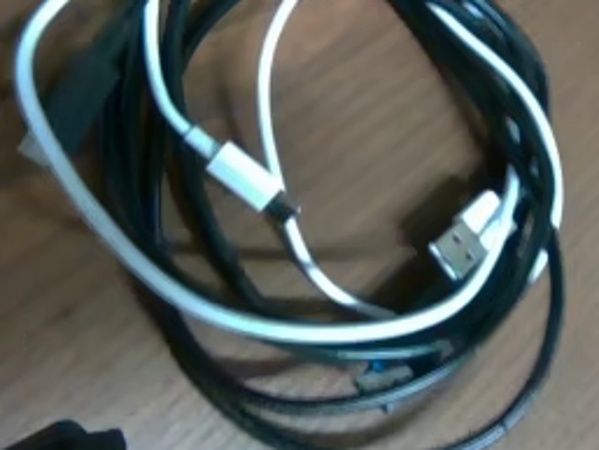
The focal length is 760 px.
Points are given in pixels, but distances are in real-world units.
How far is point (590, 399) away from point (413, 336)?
78mm

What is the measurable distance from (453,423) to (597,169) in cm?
10.1

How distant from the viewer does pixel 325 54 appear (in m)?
0.216

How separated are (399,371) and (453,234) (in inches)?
1.55

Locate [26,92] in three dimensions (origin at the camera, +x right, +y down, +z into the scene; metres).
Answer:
(-0.057, -0.029, 0.179)

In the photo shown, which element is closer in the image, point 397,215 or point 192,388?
point 192,388

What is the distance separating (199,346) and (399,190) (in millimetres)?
70

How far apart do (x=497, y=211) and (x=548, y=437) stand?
73mm

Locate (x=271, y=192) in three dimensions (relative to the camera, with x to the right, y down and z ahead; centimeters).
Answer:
(-0.6, -0.8, 18.6)

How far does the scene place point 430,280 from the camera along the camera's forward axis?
215mm

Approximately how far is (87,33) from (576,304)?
0.159m

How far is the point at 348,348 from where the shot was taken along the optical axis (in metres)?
0.187

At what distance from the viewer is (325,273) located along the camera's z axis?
20.5cm

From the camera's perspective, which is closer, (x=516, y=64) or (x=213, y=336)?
(x=213, y=336)

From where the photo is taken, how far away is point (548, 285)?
9.03 inches

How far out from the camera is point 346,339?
0.599 feet

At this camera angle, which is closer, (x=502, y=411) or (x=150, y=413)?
(x=150, y=413)

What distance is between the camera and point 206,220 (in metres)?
0.193

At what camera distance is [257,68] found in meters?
0.209

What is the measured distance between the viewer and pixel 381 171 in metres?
0.216

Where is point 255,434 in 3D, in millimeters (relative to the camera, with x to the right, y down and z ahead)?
(-10, 50, 191)
